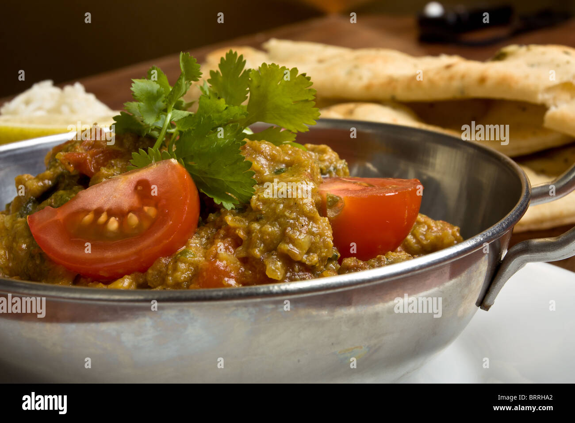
The coriander leaf seen at (220, 166) appears at a camera distance of 25.0 centimetres.
The estimated length of the tomato wedge seen at (120, 221) is 4.3 centimetres.
The width across the fresh coriander sprig seen at (217, 121) works out to 5.9 centimetres.
The tomato wedge seen at (120, 221) measures 2.6 centimetres across.
